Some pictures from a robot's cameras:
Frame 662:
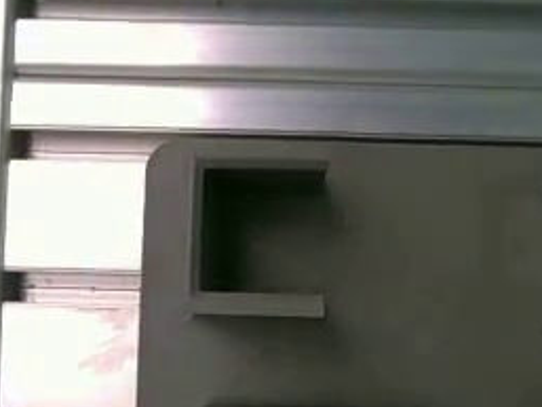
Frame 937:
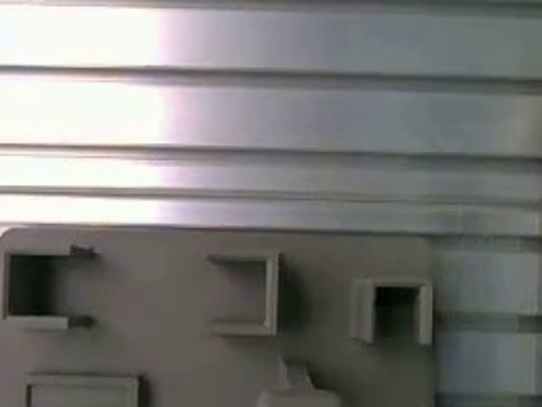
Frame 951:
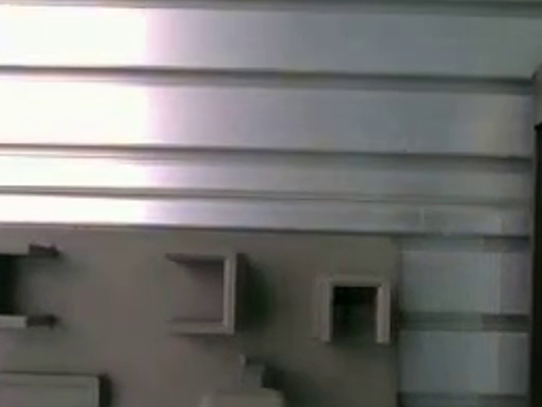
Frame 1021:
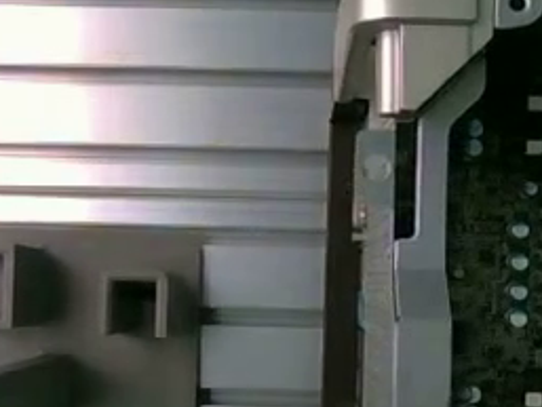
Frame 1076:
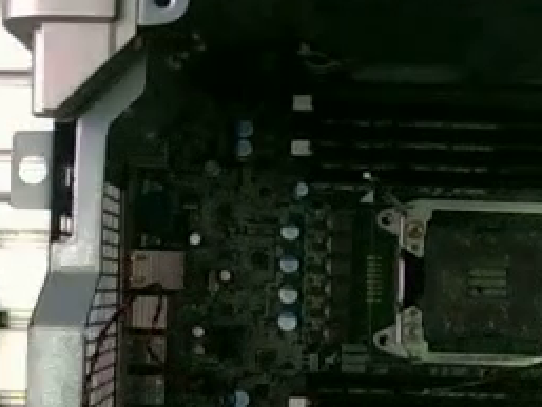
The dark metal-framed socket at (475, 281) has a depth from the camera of 0.38 m.
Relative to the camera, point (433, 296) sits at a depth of 0.38 m.
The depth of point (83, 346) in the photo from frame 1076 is 0.24 m.
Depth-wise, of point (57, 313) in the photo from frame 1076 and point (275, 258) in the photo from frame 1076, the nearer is point (57, 313) in the photo from frame 1076.
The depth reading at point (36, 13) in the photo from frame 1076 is 0.25 m.
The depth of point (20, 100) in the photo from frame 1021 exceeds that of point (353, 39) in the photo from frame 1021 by 0.15 m.
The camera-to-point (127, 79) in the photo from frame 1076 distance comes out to 0.26 m.
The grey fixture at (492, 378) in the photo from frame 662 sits 0.22 m from the camera.
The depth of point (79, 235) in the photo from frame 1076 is 0.26 m.
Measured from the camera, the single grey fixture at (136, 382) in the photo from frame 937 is 0.40 m away.
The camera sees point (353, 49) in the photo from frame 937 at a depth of 0.43 m.
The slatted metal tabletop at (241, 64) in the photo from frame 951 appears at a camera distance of 0.43 m.
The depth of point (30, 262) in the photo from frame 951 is 0.42 m.
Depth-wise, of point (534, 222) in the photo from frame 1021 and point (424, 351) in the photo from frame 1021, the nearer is point (424, 351) in the photo from frame 1021.
